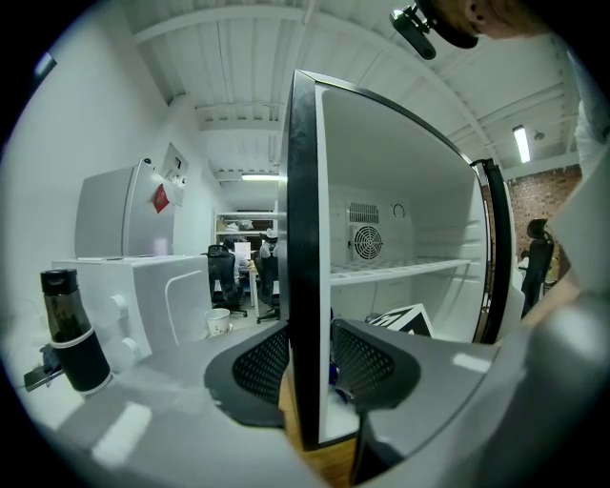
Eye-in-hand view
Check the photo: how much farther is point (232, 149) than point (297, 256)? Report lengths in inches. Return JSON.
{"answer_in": 83.6}
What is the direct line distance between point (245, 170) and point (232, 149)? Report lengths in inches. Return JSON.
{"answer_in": 32.0}
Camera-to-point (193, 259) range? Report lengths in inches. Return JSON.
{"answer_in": 12.8}
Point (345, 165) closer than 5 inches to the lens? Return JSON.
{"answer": false}
